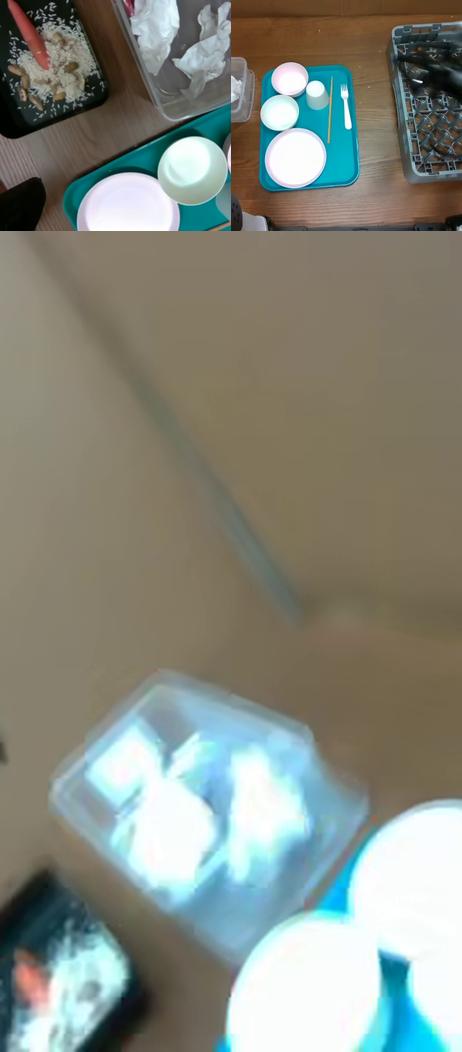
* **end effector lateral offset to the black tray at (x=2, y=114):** Left: 23.5 centimetres.
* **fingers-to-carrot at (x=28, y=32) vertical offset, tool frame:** Up: 4.8 centimetres.
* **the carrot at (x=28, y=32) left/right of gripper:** Left.
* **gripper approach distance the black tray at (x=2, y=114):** 23.8 centimetres.
